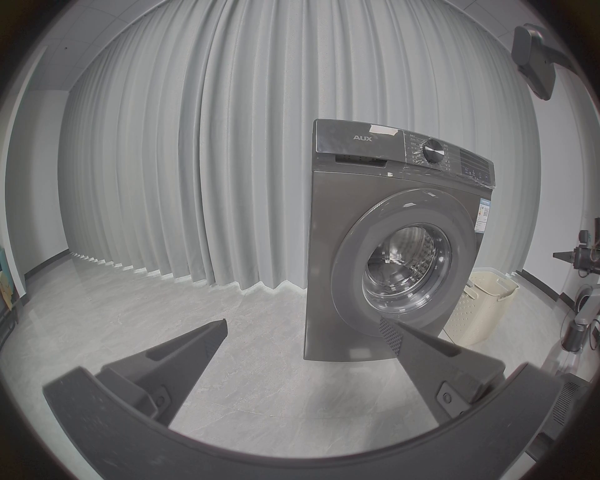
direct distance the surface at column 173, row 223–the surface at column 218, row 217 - 38.1 centimetres.
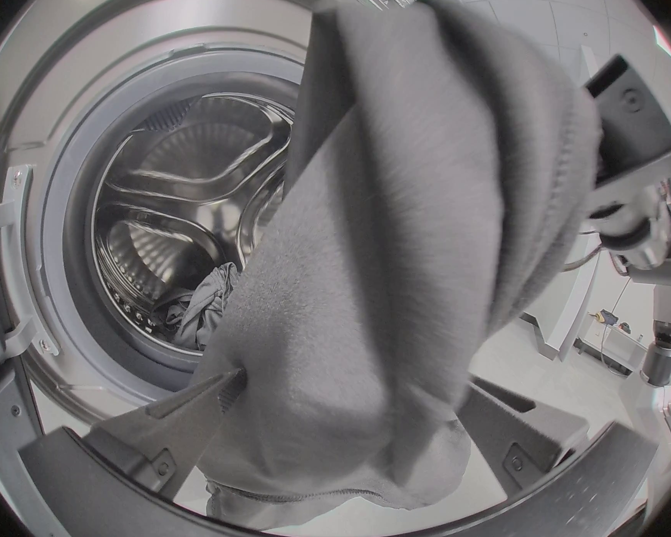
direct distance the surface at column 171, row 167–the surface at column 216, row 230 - 14.7 centimetres.
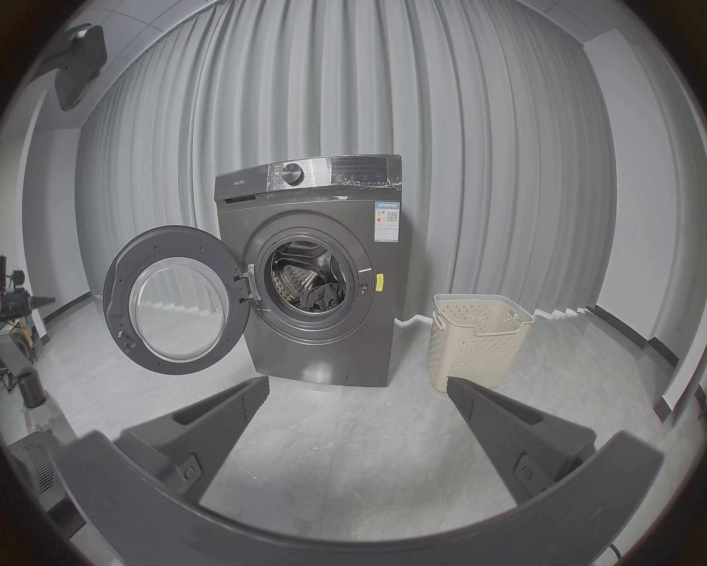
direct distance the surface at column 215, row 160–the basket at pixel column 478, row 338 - 165.4 centimetres.
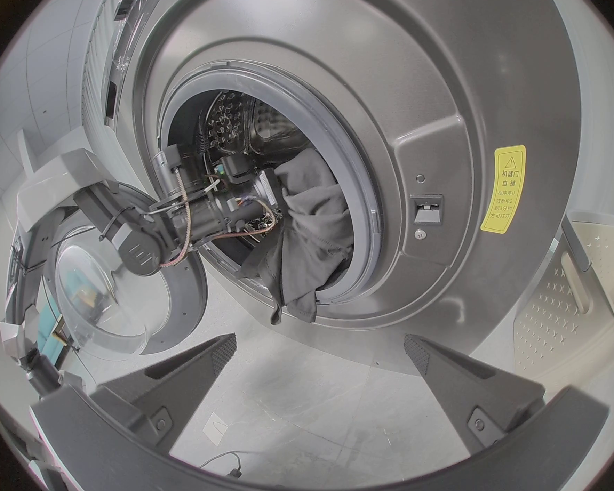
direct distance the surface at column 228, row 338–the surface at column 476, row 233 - 16.7 centimetres.
